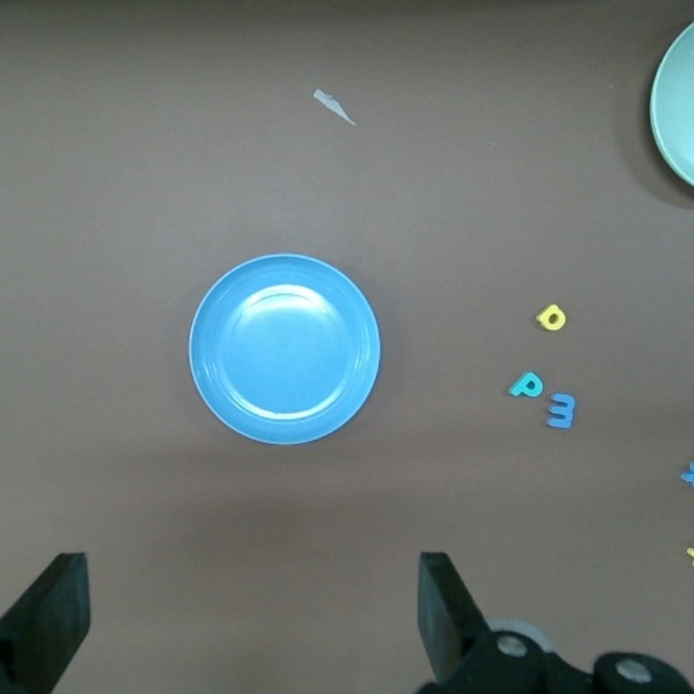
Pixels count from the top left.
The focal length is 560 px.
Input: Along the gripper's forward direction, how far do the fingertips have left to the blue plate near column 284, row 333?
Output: around 43.7 centimeters
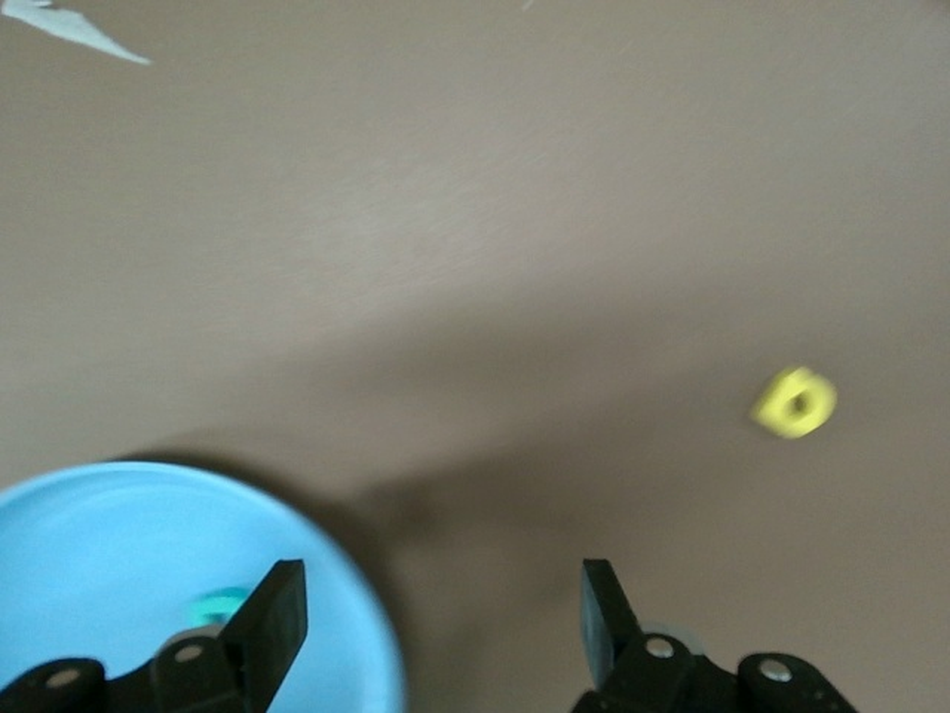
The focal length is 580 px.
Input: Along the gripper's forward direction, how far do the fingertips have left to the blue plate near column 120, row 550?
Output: around 7.1 centimeters
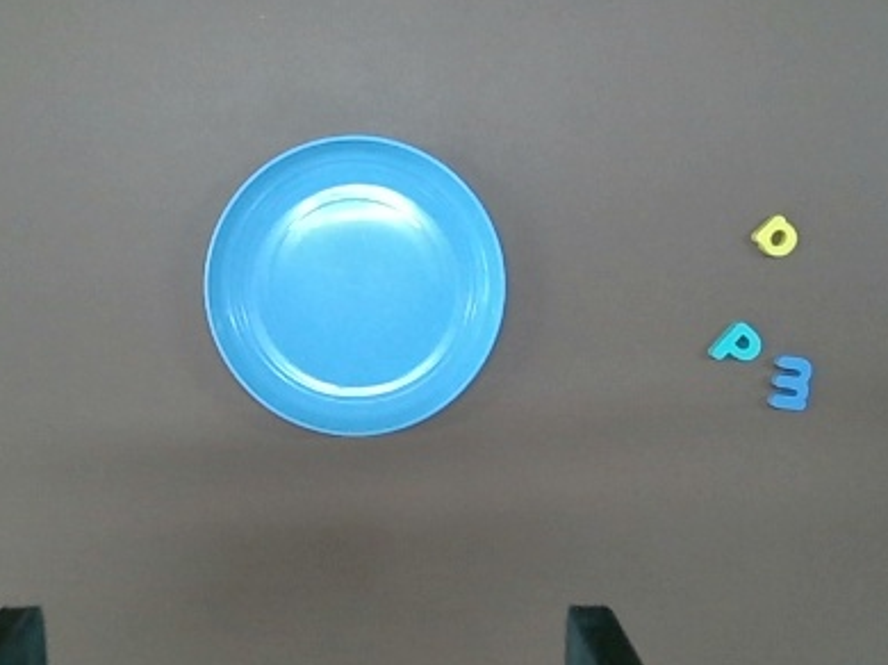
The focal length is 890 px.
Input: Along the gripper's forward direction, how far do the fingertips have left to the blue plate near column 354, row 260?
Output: around 43.7 centimeters
